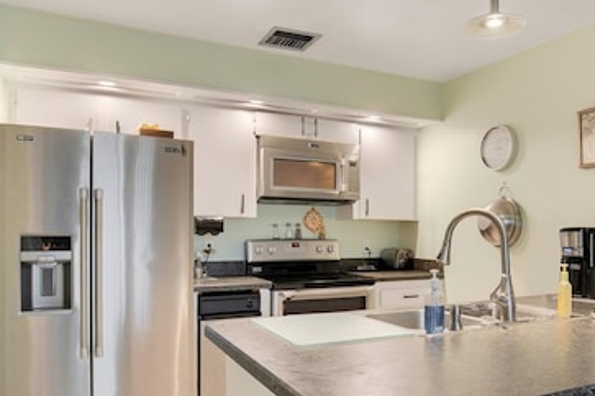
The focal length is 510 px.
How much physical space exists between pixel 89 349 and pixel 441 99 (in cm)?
295

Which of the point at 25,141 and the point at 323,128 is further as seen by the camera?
the point at 323,128

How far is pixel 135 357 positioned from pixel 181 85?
1.59 meters

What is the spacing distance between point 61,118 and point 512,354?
9.21 feet

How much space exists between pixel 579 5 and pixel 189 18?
2077mm

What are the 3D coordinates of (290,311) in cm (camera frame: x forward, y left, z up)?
(327, 3, -74)

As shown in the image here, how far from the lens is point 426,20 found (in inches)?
111

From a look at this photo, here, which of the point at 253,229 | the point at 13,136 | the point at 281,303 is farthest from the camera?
the point at 253,229

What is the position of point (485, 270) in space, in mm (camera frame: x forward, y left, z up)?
(3397, -1321, -512)

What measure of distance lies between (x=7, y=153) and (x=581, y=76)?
2.99m

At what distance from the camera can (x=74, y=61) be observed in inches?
118

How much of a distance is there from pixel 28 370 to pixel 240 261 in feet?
4.98

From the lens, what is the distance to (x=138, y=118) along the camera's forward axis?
331cm

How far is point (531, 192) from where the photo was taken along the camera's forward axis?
3.02m

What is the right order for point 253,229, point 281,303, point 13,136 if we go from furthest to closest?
point 253,229 > point 281,303 > point 13,136

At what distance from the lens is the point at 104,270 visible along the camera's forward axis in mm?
2726

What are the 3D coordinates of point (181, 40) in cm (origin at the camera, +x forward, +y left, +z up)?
(326, 69, 95)

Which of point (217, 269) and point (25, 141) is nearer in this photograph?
point (25, 141)

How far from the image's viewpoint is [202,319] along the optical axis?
10.0ft

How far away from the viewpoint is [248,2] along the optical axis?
2.73 meters

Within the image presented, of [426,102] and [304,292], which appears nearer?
[304,292]

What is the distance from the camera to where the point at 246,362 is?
134 centimetres

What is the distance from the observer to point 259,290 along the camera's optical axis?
3.23 metres
